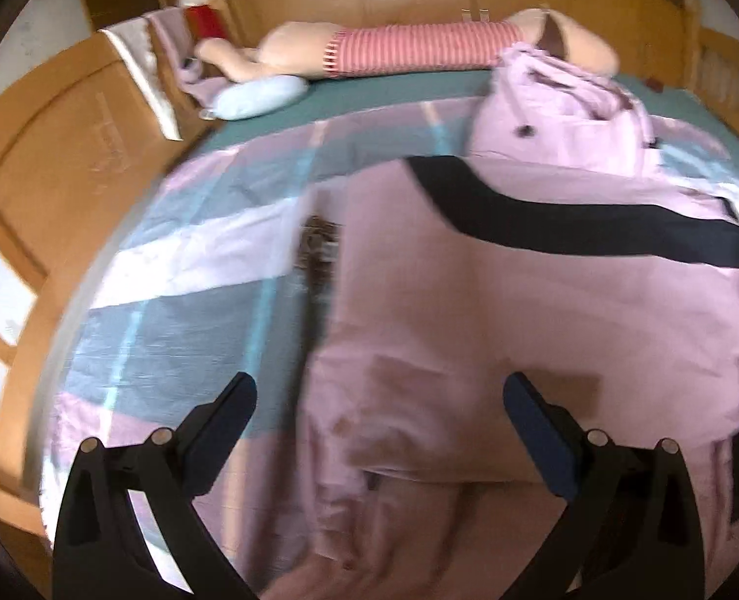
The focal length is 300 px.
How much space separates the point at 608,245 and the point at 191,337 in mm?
349

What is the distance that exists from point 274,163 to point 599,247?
1.544ft

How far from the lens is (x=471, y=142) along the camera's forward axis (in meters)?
0.30

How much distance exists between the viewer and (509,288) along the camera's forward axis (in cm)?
14.0

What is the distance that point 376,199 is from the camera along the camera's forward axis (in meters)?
0.20

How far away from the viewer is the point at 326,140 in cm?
45.4

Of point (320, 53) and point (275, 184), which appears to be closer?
point (275, 184)

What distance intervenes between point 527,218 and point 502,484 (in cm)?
14.6

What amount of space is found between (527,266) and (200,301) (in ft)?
1.01

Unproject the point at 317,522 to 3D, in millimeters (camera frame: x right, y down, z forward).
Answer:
(-30, 126, 135)

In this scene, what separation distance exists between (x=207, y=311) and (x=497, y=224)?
27.7 centimetres

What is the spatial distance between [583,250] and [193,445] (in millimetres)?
189

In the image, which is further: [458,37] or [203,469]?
[458,37]

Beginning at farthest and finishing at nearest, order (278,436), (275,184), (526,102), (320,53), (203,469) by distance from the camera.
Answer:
(320,53) → (275,184) → (526,102) → (278,436) → (203,469)

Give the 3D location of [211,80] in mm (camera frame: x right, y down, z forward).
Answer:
(-465, -626, 610)

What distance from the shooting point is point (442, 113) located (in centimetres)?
43.5

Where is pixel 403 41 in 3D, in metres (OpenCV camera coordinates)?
(0.082, -0.666, 0.563)

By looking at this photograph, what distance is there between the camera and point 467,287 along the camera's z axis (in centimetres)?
14.8

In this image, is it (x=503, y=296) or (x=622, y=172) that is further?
(x=622, y=172)

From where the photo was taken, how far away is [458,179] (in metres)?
0.18

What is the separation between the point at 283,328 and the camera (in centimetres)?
24.0

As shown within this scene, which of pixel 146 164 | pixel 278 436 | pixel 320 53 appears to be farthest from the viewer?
pixel 320 53

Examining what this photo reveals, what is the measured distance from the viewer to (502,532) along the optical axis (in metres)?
0.10
